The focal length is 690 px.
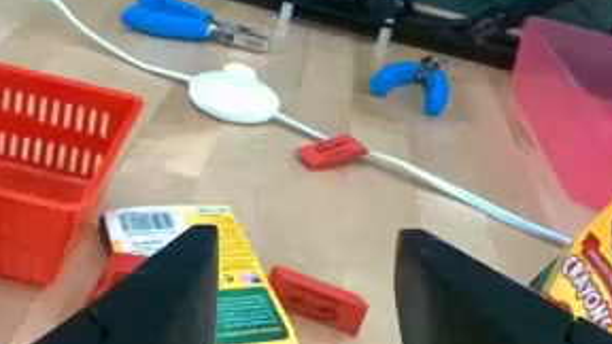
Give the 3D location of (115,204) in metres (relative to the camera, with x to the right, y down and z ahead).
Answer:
(-0.109, 0.019, 0.385)

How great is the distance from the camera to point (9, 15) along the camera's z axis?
0.567 m

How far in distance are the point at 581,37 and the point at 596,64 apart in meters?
0.037

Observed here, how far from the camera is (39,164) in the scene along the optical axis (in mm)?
383

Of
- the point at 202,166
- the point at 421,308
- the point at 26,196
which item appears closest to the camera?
the point at 421,308

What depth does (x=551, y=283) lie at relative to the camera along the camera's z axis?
1.258ft

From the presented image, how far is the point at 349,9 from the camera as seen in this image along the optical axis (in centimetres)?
73.3

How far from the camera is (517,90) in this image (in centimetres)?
70.1

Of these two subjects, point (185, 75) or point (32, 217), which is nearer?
point (32, 217)

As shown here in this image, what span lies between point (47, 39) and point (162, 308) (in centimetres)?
52.5

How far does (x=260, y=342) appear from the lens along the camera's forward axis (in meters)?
0.313

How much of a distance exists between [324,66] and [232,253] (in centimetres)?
32.7

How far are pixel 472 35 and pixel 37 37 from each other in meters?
0.462

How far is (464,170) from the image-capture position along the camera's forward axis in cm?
53.6

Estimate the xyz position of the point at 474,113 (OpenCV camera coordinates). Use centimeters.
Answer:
(15.1, -5.4, 64.1)

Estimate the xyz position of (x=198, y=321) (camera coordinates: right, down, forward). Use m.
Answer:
(-0.013, 0.018, 0.085)

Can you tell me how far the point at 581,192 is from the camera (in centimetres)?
53.7

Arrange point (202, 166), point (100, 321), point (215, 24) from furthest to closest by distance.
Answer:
1. point (215, 24)
2. point (202, 166)
3. point (100, 321)

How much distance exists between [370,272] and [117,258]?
0.474 feet

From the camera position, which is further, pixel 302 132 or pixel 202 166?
pixel 302 132

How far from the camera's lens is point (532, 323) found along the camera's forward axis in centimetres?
7.6

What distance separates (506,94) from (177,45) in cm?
33.4

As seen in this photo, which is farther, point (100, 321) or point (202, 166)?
point (202, 166)
